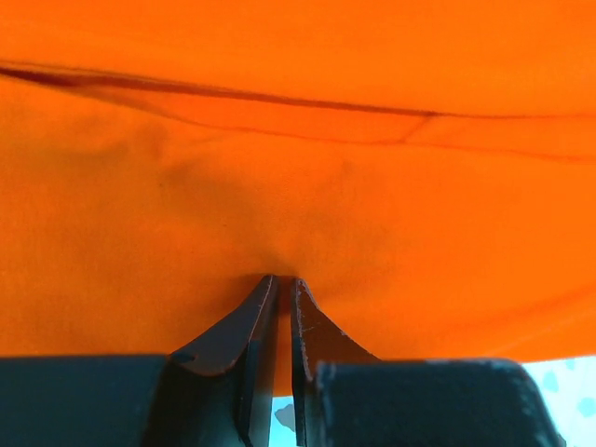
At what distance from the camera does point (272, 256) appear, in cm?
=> 14.0 cm
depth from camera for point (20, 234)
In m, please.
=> 0.114 m
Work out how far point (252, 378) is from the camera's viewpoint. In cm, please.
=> 7.6 cm
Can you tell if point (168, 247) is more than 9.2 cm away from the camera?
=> Yes
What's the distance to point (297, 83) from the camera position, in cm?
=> 12.7 cm
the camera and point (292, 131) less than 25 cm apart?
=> Yes
